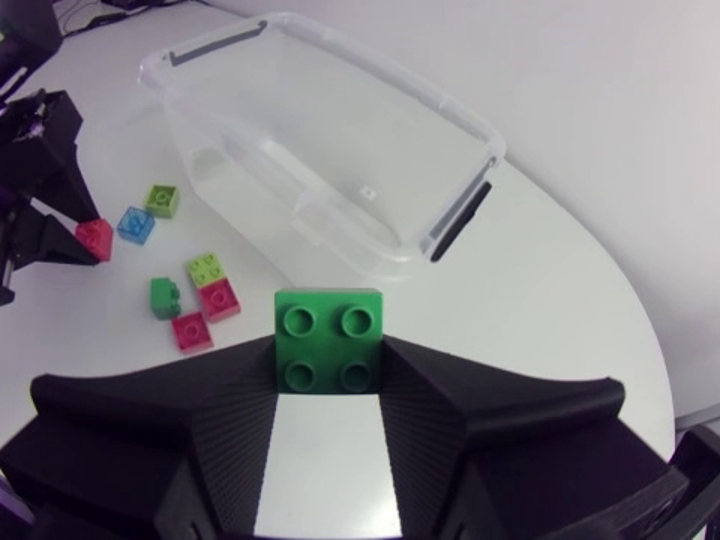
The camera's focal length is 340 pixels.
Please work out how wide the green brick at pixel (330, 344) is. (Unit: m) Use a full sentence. The width of the green brick at pixel (330, 344) is 0.031 m.
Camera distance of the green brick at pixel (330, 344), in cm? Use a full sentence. The z-distance from the camera to the green brick at pixel (330, 344) is 9.6 cm.
